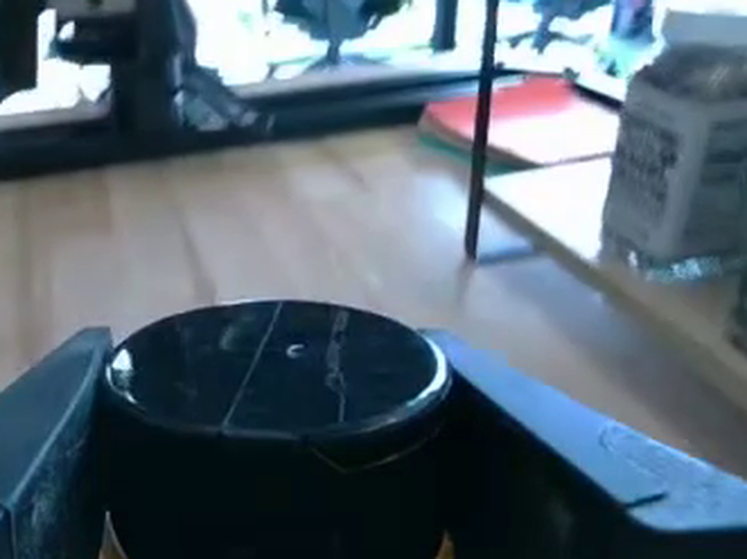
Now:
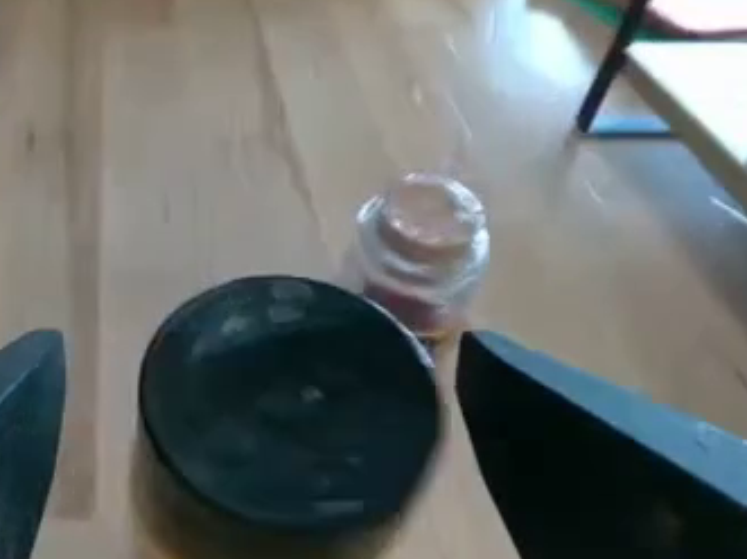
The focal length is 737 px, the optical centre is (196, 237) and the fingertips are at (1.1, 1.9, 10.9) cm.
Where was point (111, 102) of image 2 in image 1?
[61, 306]
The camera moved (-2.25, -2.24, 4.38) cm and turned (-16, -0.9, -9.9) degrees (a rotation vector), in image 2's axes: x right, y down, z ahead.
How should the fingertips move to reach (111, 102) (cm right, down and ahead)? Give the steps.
Match in image 1: (61, 306)
Lens distortion: small
Without the rotation = (61, 306) rotated by (16, 0.9, 9.9) degrees = (79, 76)
Shift in x = 79 - 111 = -32 px
Pixels from centre = 79 - 196 = -117 px
Depth = (focal length * move right - pixels from centre * move ahead) / shift = (737 * (-2.25) - (-117) * 4.38) / (-32) = (-1658.25 - (-512.46)) / (-32) = -1145.79 / (-32) = 35.8 cm
Right of the camera = (x - centre x) * depth / focal length = (111 - 196) * 35.8 / 737 = -4.1 cm
Down from the camera = (y - centre y) * depth / focal length = (102 - 237) * 35.8 / 737 = -6.6 cm
Offset = (right, down, depth) - fingertips = (-4.1, -6.6, 35.8) - (1.1, 1.9, 10.9) = (-5.2, -8.5, 24.9) cm
Between the fingers? no
